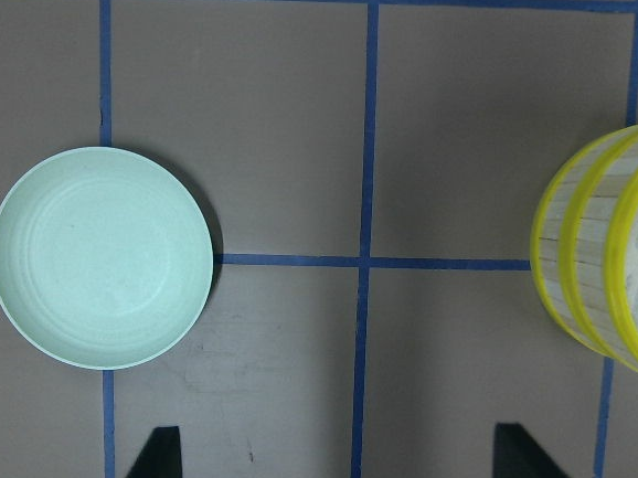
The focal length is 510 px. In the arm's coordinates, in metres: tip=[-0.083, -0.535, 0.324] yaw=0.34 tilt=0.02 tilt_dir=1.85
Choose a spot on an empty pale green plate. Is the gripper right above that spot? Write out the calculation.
Empty pale green plate: pixel (103, 257)
Where the gripper would land: (307, 283)
Gap right in the picture ~ -0.193 m
Gap up in the picture ~ 0.027 m
Picture right, in the arm's axes = (cos(yaw), sin(yaw)) = (cos(0.34), sin(0.34)) = (0.943, 0.333)
Picture up, in the arm's axes = (-sin(yaw), cos(yaw)) = (-0.333, 0.943)
Move = gap right * picture right + gap up * picture up = -0.193 * (0.943, 0.333) + 0.027 * (-0.333, 0.943) = (-0.191, -0.039) m
New position = tip + move = (-0.083, -0.535) + (-0.191, -0.039) = (-0.274, -0.574) m
Distance to move = sqrt((-0.191)**2 + (-0.039)**2) = 0.195 m
Lined up (within 0.02 m)? 0.195 >= 0.02, so no
